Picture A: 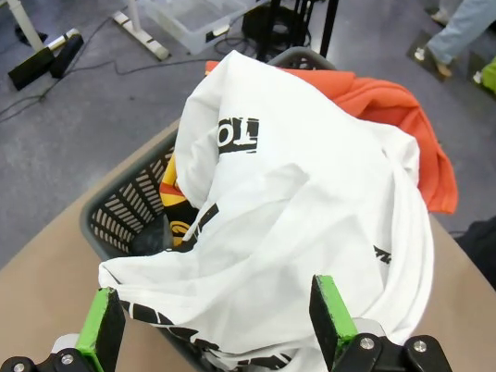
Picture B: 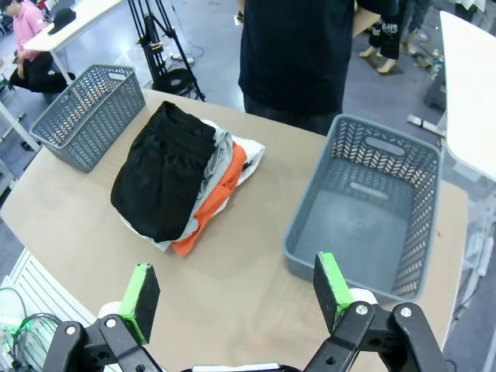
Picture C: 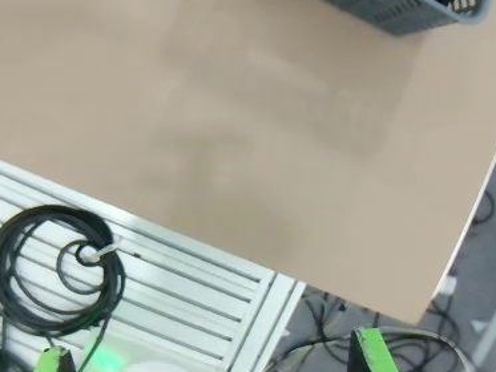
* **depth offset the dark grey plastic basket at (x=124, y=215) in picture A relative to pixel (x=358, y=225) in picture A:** 0.13 m
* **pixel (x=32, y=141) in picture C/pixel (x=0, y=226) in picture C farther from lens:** pixel (x=0, y=226) in picture C
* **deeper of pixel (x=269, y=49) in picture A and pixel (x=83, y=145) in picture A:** pixel (x=269, y=49) in picture A
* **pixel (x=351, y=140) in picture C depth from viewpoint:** 0.47 m
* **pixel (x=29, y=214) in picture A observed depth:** 1.26 m
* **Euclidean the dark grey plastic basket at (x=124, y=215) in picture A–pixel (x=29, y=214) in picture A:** 1.24 m
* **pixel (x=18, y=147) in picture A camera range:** 1.37 m
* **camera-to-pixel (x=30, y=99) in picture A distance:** 1.48 m
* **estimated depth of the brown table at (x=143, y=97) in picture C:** 0.44 m
